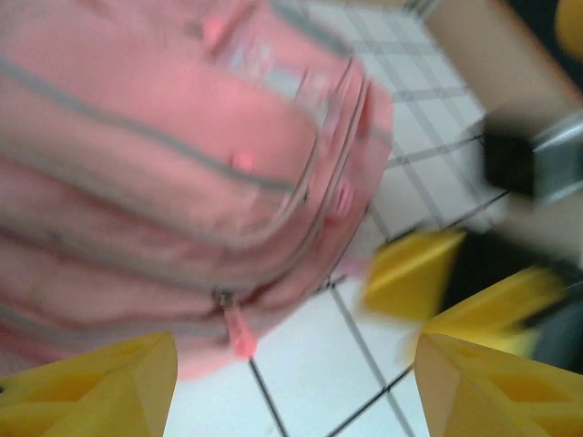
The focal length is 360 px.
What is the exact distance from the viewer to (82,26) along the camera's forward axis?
26.6 centimetres

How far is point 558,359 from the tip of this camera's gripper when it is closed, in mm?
123

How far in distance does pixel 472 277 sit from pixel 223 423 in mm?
185

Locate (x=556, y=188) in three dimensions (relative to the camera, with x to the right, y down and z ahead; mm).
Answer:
(119, -14, 160)

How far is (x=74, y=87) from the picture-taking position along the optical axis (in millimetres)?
239

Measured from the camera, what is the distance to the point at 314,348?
294 mm

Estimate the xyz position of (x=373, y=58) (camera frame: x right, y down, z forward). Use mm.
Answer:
(130, -250, 554)

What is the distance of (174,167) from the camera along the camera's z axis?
23.9 cm

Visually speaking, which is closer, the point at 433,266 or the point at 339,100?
the point at 433,266

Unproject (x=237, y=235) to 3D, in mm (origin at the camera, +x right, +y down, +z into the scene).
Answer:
(-34, 10, 236)

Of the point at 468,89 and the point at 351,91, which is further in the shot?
the point at 468,89

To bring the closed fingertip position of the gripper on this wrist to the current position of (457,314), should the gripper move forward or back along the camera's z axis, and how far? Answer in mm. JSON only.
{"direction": "forward", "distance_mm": 47}

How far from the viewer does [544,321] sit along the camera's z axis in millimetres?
129

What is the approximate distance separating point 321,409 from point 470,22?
0.74 metres

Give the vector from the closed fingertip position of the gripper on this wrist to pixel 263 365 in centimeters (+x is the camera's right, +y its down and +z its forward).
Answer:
(-2.1, 7.5, 17.6)

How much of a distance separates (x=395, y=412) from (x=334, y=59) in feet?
1.17

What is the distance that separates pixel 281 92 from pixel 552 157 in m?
0.23

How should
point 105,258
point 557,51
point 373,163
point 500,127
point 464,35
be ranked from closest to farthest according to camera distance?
1. point 500,127
2. point 105,258
3. point 373,163
4. point 557,51
5. point 464,35

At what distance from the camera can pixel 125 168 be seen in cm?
22.6

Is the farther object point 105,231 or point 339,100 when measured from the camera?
point 339,100

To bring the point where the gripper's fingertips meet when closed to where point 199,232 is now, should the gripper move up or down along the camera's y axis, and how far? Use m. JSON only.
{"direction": "up", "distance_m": 0.027}

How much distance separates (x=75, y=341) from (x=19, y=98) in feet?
0.50

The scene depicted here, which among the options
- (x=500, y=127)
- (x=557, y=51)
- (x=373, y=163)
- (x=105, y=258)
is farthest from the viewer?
(x=557, y=51)

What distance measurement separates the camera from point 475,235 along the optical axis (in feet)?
0.64

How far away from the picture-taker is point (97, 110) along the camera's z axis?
239 mm

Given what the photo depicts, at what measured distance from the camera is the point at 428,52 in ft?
2.15

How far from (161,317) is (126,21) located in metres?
0.24
